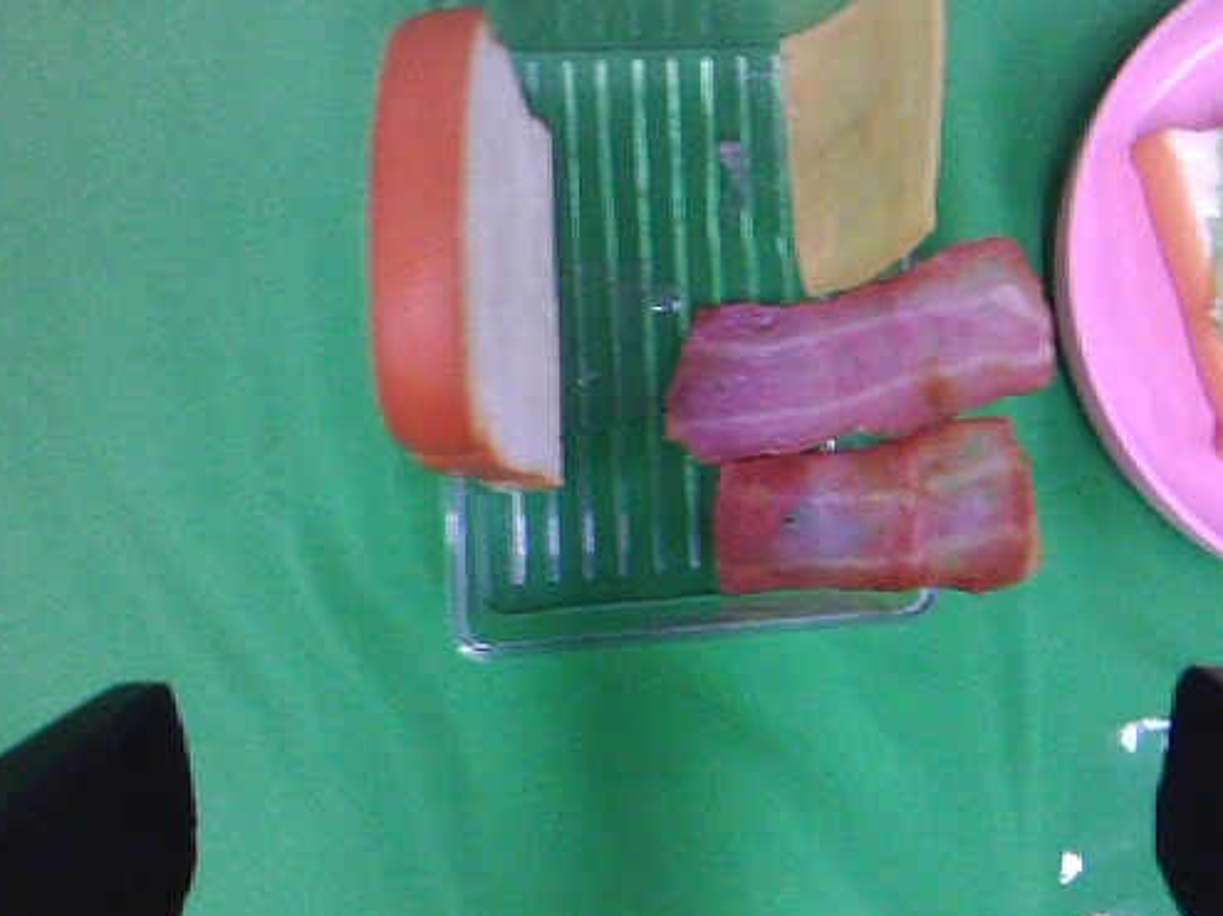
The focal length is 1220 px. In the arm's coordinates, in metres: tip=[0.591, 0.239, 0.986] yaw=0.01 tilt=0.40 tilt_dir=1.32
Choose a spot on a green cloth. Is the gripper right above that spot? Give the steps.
Green cloth: at (842, 855)
Going straight down, the gripper lands at: (567, 564)
Error right in the image ≈ 0.086 m
Error up in the image ≈ -0.089 m
Image right, in the arm's axes = (cos(yaw), sin(yaw)) = (cos(0.01), sin(0.01)) = (1.000, 0.010)
Image up, in the arm's axes = (-sin(yaw), cos(yaw)) = (-0.010, 1.000)
Move = error right * image right + error up * image up = 0.086 * (1.000, 0.010) + (-0.089) * (-0.010, 1.000) = (0.087, -0.088) m
Target = tip + move = (0.591, 0.239) + (0.087, -0.088) = (0.678, 0.151) m
Distance to move = sqrt(0.087^2 + (-0.088)^2) = 0.124 m
Lined up (within 0.02 m)? 0.124 >= 0.02, so no
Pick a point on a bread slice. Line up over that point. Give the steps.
Bread slice: at (464, 159)
Going straight down, the gripper lands at: (567, 564)
Error right in the image ≈ -0.028 m
Error up in the image ≈ 0.090 m
Image right, in the arm's axes = (cos(yaw), sin(yaw)) = (cos(0.01), sin(0.01)) = (1.000, 0.010)
Image up, in the arm's axes = (-sin(yaw), cos(yaw)) = (-0.010, 1.000)
Move = error right * image right + error up * image up = -0.028 * (1.000, 0.010) + 0.090 * (-0.010, 1.000) = (-0.029, 0.090) m
Target = tip + move = (0.591, 0.239) + (-0.029, 0.090) = (0.562, 0.329) m
Distance to move = sqrt((-0.029)^2 + 0.090^2) = 0.095 m
Lined up before the move (within 0.02 m)? 0.095 >= 0.02, so no
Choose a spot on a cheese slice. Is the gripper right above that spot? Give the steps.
Cheese slice: at (865, 73)
Going straight down, the gripper lands at: (567, 564)
Error right in the image ≈ 0.081 m
Error up in the image ≈ 0.144 m
Image right, in the arm's axes = (cos(yaw), sin(yaw)) = (cos(0.01), sin(0.01)) = (1.000, 0.010)
Image up, in the arm's axes = (-sin(yaw), cos(yaw)) = (-0.010, 1.000)
Move = error right * image right + error up * image up = 0.081 * (1.000, 0.010) + 0.144 * (-0.010, 1.000) = (0.080, 0.145) m
Target = tip + move = (0.591, 0.239) + (0.080, 0.145) = (0.671, 0.384) m
Distance to move = sqrt(0.080^2 + 0.145^2) = 0.166 m
Lined up (within 0.02 m)? 0.166 >= 0.02, so no
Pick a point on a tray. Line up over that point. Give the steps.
Tray: at (644, 30)
Going straight down, the gripper lands at: (567, 564)
Error right in the image ≈ 0.021 m
Error up in the image ≈ 0.166 m
Image right, in the arm's axes = (cos(yaw), sin(yaw)) = (cos(0.01), sin(0.01)) = (1.000, 0.010)
Image up, in the arm's axes = (-sin(yaw), cos(yaw)) = (-0.010, 1.000)
Move = error right * image right + error up * image up = 0.021 * (1.000, 0.010) + 0.166 * (-0.010, 1.000) = (0.019, 0.166) m
Target = tip + move = (0.591, 0.239) + (0.019, 0.166) = (0.610, 0.405) m
Distance to move = sqrt(0.019^2 + 0.166^2) = 0.167 m
Lined up before the move (within 0.02 m)? 0.167 >= 0.02, so no
